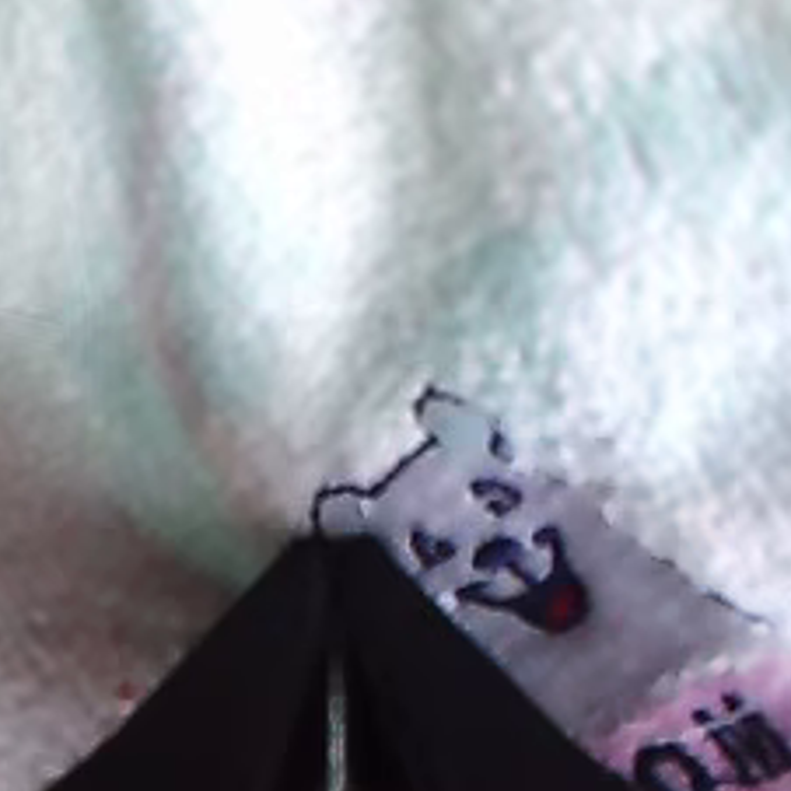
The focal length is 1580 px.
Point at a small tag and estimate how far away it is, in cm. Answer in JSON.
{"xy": [586, 617], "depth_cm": 11.9}
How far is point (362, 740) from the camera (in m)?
0.110
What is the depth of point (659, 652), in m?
0.118
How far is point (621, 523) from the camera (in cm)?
11.5
